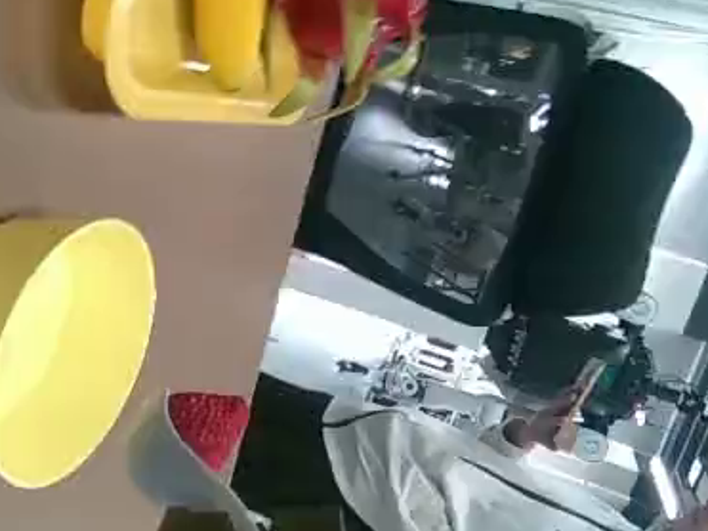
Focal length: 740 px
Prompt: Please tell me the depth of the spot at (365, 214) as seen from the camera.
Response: 1.24 m

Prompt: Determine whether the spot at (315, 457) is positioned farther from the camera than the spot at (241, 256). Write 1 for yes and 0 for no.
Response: 1

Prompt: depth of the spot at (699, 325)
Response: 6.56 m

